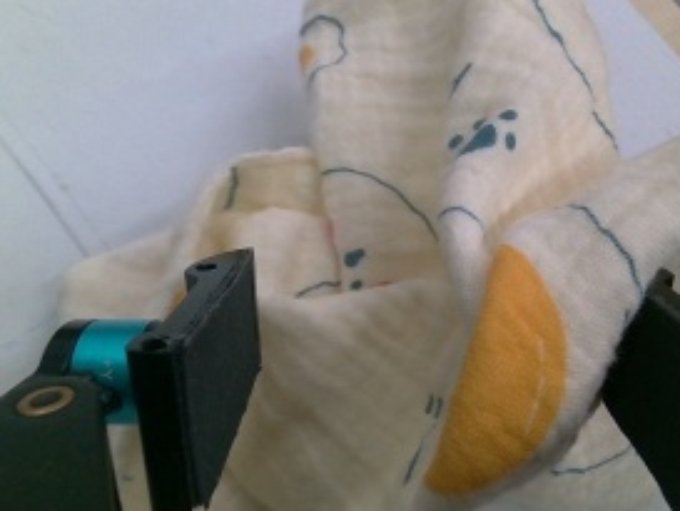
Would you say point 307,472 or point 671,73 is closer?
point 307,472

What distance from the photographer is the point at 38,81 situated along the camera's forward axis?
6.15 inches

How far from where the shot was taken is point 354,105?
147 millimetres

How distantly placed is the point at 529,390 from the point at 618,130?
22.4 centimetres

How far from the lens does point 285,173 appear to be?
0.15 metres

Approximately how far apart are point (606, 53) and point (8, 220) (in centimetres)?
28.4

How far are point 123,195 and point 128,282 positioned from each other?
3.7 centimetres

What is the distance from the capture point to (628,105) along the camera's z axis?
26.7cm

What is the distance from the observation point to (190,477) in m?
0.07

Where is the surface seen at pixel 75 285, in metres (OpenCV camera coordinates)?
(-0.062, 0.007, 0.130)

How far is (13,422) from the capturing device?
2.51 inches

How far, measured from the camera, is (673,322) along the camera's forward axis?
0.244 feet

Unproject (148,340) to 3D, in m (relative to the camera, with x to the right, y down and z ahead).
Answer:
(-0.025, 0.011, 0.073)

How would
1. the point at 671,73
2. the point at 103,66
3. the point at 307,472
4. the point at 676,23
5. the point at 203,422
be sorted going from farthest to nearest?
the point at 676,23, the point at 671,73, the point at 103,66, the point at 307,472, the point at 203,422

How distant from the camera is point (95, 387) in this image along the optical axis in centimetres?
7.0

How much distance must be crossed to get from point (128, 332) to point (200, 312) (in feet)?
0.04

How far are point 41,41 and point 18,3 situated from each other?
0.047 ft

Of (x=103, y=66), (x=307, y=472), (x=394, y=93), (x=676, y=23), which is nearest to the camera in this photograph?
(x=307, y=472)

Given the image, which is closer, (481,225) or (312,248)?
(481,225)

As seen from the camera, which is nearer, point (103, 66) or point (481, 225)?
point (481, 225)

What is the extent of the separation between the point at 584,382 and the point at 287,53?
0.519 ft

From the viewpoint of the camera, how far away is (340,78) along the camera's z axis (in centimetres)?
15.0

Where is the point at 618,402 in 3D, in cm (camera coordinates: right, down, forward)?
(4.5, 2.4, 8.5)
